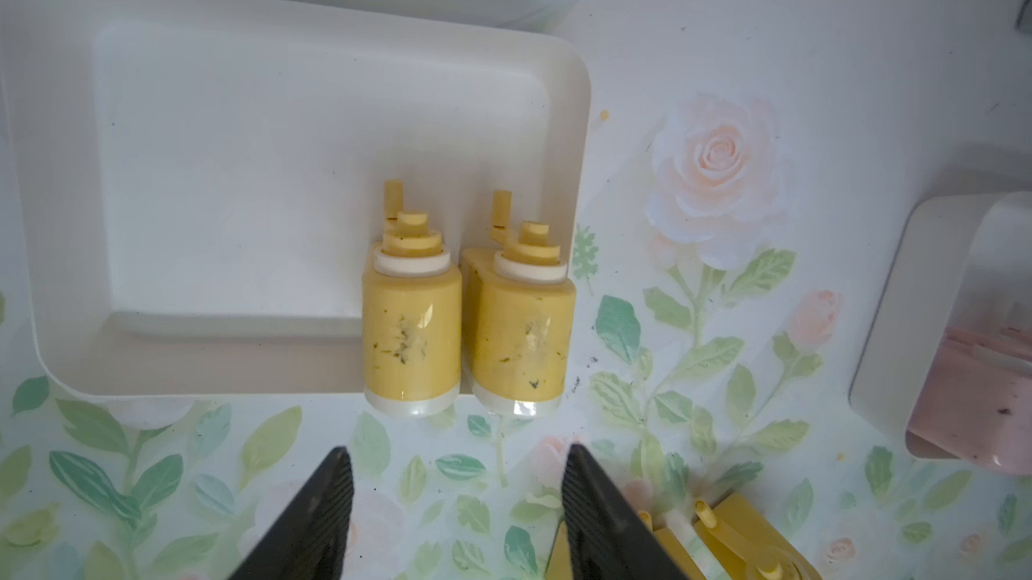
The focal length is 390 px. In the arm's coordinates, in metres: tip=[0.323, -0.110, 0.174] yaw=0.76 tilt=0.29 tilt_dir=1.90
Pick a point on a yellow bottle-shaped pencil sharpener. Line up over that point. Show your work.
Yellow bottle-shaped pencil sharpener: at (410, 278)
Where the gripper would land: (441, 334)
Offset right in the picture ≈ -0.013 m
Offset up in the picture ≈ 0.023 m
Picture right, in the arm's axes = (cos(yaw), sin(yaw)) = (cos(0.76), sin(0.76)) = (0.725, 0.689)
Picture up, in the arm's axes = (-sin(yaw), cos(yaw)) = (-0.689, 0.725)
Move = offset right × picture right + offset up × picture up = -0.013 × (0.725, 0.689) + 0.023 × (-0.689, 0.725) = (-0.025, 0.008) m
Target = tip + move = (0.323, -0.110) + (-0.025, 0.008) = (0.298, -0.102) m
Length of the move = √((-0.025)² + 0.008²) = 0.026 m
Already lined up (within 0.02 m)? 0.026 ≥ 0.02, so no
